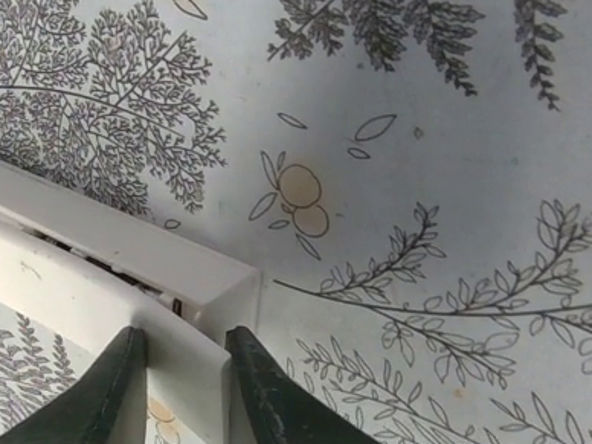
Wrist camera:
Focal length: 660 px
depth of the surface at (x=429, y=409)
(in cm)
About 14.5 centimeters.
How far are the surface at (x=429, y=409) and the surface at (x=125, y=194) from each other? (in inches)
My estimate is 3.6 inches.
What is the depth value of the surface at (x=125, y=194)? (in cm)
It's roughly 17.3 centimeters from the lens.
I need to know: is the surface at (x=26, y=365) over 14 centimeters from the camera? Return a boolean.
True
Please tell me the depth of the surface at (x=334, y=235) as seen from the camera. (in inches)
About 5.6 inches from the camera.
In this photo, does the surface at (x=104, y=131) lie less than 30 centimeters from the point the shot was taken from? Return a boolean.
True
